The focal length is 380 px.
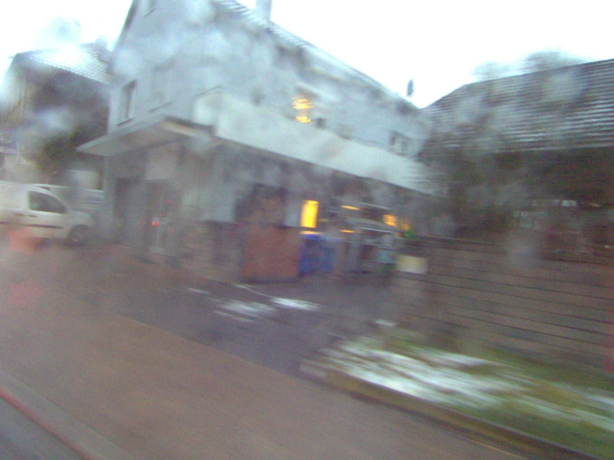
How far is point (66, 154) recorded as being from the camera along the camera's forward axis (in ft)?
63.8

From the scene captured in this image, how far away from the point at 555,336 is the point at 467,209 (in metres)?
1.87

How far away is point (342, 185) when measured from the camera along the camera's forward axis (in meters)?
13.4

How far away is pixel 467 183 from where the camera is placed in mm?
5303

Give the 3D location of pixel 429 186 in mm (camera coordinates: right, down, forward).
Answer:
(2004, -688, 6401)

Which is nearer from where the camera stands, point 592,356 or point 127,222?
point 592,356

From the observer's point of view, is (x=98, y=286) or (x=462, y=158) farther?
(x=98, y=286)

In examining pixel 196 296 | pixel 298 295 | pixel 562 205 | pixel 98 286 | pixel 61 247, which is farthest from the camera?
pixel 61 247

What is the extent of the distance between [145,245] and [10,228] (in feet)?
12.1

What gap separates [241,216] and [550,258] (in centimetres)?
785

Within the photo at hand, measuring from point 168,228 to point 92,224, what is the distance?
156 inches

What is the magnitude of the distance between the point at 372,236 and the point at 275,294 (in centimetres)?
669

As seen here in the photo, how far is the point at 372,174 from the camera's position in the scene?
12562mm

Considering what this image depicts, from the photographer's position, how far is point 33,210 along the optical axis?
10.9 meters

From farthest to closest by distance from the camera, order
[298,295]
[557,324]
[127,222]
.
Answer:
[127,222] → [298,295] → [557,324]

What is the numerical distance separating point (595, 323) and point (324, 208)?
928 centimetres

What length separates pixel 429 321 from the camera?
5.87 m

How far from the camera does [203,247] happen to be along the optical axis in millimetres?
9170

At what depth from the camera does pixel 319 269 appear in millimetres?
11757

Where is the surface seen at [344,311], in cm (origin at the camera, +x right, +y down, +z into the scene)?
(70, 150, 732)

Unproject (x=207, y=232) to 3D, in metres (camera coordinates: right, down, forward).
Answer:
(-2.41, 0.06, 9.10)

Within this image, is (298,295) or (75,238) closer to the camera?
(298,295)

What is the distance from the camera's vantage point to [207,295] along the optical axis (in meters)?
7.26
